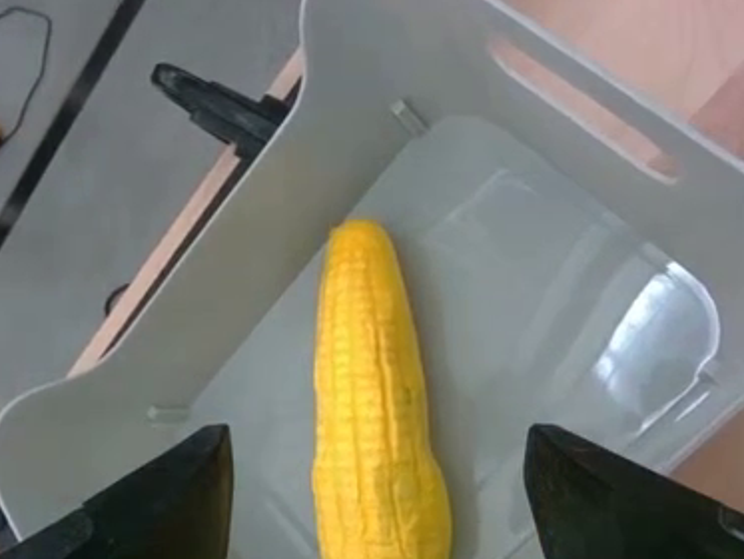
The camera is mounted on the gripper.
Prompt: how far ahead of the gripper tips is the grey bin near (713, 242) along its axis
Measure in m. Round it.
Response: 0.06

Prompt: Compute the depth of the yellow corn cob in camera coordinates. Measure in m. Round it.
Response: 0.20

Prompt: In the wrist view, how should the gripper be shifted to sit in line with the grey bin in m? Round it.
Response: 0.08 to the right; 0.03 up

